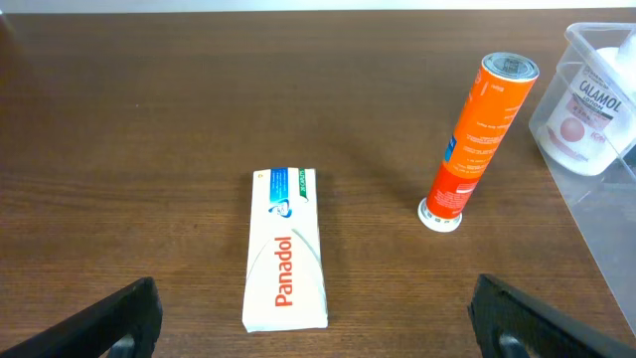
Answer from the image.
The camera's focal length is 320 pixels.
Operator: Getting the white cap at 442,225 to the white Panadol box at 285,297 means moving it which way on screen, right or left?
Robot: left
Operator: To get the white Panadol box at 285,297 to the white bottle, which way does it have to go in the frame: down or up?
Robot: up
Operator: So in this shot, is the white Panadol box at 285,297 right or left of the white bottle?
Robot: left
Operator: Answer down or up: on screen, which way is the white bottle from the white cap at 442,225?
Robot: up
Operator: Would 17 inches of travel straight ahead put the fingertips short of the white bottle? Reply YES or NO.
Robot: NO
